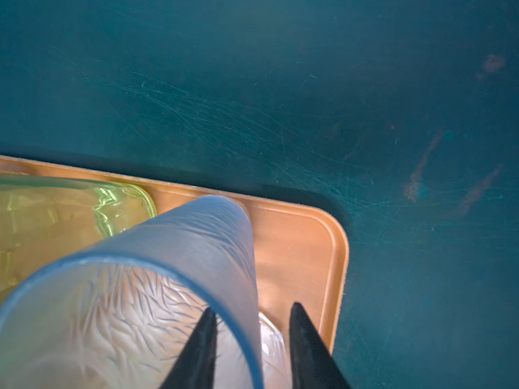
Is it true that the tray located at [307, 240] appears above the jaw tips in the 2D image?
yes
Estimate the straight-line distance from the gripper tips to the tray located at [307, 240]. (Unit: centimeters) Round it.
roughly 12cm
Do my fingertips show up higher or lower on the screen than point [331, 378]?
higher
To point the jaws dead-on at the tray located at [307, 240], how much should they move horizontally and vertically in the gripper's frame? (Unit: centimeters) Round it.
5cm to the right, 4cm down
